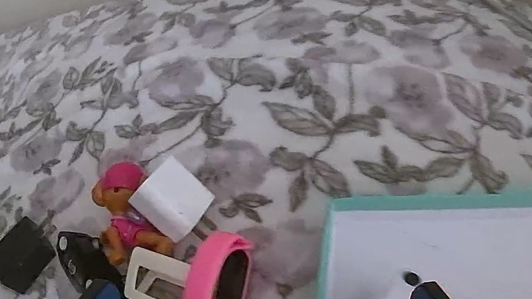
If the toy car slid sideways at a constant speed, which way, right or left, would get it out of the photo later? right
For the slowest grab of the toy car, should the gripper parked at the right or left edge of the picture be used? right
Scanning the photo from its right edge to its left, does the centre come before or after the white cube located at column 174, row 205? before
